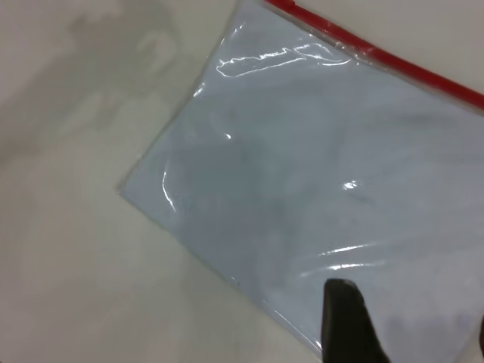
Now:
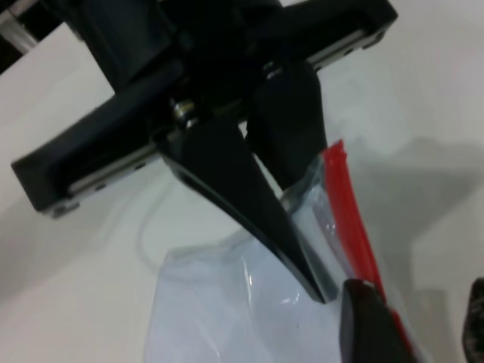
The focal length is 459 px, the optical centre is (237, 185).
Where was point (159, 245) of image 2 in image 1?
[104, 152]
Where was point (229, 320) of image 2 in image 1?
[173, 173]
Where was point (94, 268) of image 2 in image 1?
[57, 186]
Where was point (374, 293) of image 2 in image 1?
on the gripper
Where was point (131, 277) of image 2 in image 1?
[91, 179]
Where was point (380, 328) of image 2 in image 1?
on the gripper
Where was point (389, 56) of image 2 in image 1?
out of view
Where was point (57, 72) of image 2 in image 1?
out of view
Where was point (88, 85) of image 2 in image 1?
out of view
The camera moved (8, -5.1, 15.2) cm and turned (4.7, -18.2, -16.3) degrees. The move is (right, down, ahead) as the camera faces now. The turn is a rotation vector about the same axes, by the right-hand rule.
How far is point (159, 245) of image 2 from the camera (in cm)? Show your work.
In image 1: (104, 152)
Lens distortion: small
Without the rotation = (104, 152) rotated by (-4.7, 18.2, 16.3) degrees = (260, 176)
Parallax in x = 260 − 159 = 101 px
Pixels from centre = 260 − 237 = 23 px
Depth = (focal length × move right − pixels from centre × move ahead) ÷ parallax = (459 × 8 − 23 × 15.2) ÷ 101 = (3672 − 349.6) ÷ 101 = 3322.4 ÷ 101 = 32.9 cm
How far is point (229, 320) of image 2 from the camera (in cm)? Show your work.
In image 1: (173, 173)
Lens distortion: small
Without the rotation = (173, 173) rotated by (-4.7, 18.2, 16.3) degrees = (319, 214)
Parallax in y = 214 − 320 = -106 px
Pixels from centre = 214 − 185 = 29 px
Depth = (focal length × move down − pixels from centre × move ahead) ÷ parallax = (459 × (-5.1) − 29 × 15.2) ÷ (-106) = (-2340.9 − 440.8) ÷ (-106) = -2781.7 ÷ (-106) = 26.2 cm
